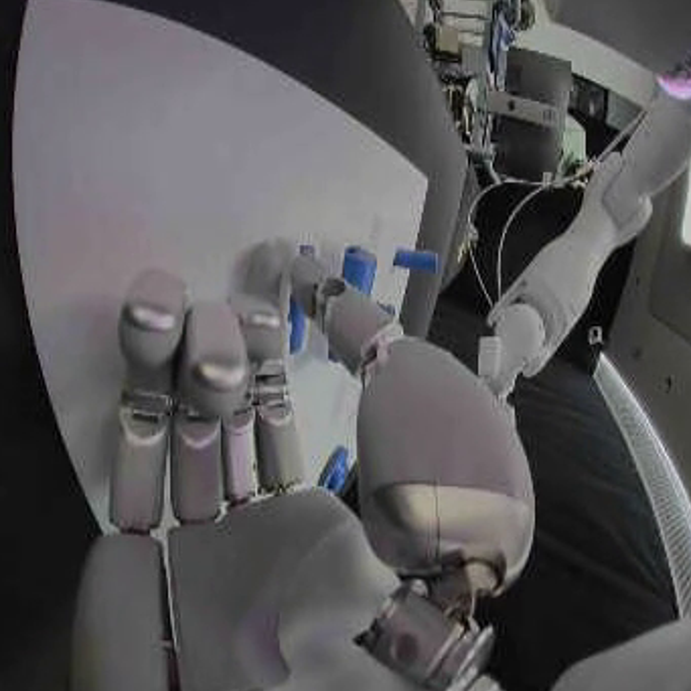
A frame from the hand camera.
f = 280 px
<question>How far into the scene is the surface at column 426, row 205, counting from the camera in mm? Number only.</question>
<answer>371</answer>
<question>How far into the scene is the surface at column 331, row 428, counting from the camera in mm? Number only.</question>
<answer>297</answer>
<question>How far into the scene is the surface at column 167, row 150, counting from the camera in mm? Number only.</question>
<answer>73</answer>
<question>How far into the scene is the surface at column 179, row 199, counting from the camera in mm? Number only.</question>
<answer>84</answer>
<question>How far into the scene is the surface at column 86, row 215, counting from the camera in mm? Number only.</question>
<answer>56</answer>
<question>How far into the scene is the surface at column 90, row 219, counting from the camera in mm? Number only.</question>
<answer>58</answer>
